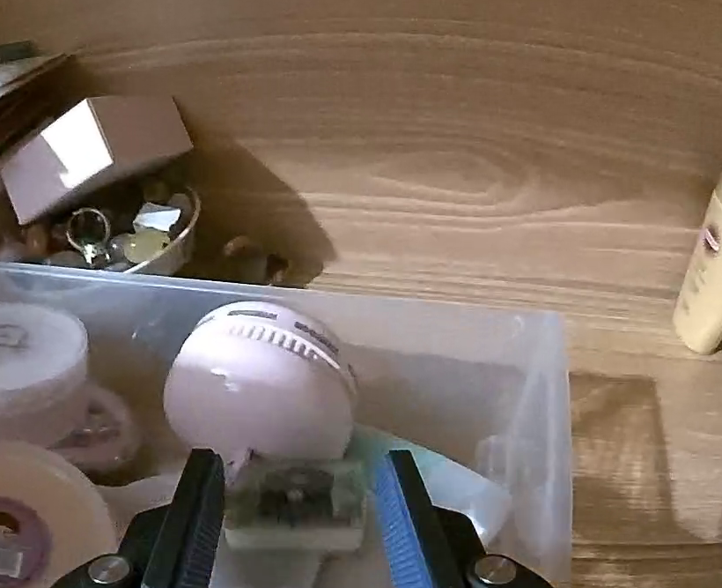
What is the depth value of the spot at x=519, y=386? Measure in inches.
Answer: 6.7 in
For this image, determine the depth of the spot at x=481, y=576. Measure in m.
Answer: 0.073 m
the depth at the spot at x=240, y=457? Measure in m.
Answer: 0.148 m
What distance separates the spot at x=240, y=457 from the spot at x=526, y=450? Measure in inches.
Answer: 3.4 in
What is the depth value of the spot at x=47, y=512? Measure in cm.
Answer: 11.5 cm
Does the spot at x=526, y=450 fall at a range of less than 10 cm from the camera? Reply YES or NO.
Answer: NO
